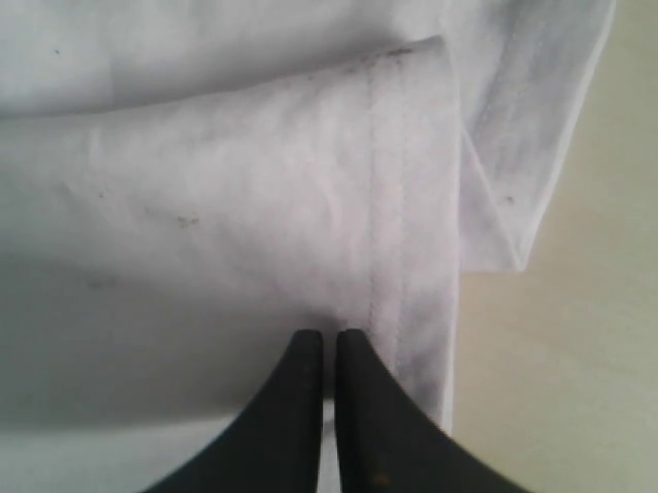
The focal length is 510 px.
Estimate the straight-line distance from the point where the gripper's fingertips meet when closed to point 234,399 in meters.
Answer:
0.023

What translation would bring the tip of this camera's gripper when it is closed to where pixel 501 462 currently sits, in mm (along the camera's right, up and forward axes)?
(42, -25, 3)

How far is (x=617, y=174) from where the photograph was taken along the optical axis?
0.122 meters

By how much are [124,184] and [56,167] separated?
0.048ft

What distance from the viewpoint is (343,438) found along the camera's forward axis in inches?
3.92

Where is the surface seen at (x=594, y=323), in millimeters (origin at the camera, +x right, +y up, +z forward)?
(64, -23, 122)

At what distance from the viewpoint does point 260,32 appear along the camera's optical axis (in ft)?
0.379

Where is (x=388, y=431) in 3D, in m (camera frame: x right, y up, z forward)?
(0.009, -0.030, 0.076)

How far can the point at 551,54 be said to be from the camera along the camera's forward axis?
116 mm

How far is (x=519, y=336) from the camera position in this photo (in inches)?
4.83

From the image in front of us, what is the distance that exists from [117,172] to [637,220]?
0.119 m

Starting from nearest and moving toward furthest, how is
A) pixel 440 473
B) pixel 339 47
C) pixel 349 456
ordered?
pixel 440 473 → pixel 349 456 → pixel 339 47

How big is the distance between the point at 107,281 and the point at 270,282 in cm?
3.7

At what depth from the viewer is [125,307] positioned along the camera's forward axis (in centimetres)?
11.7

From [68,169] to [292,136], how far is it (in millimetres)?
47

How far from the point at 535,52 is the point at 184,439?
12.2cm

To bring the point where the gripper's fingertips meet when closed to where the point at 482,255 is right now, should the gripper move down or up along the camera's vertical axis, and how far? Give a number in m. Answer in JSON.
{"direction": "up", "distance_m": 0.025}

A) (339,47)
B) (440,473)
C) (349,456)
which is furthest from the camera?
(339,47)

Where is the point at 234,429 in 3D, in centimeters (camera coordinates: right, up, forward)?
(-1.4, -3.0, 7.6)

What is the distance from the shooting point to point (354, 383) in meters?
0.091

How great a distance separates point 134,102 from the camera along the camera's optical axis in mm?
116

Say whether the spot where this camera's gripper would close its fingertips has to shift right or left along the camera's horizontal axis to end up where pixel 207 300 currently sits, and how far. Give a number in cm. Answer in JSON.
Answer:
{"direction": "left", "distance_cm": 2.7}

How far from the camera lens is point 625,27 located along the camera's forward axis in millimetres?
122

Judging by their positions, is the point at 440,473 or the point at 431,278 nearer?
the point at 440,473

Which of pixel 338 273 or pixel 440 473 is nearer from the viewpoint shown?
pixel 440 473

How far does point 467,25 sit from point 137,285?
0.312 ft
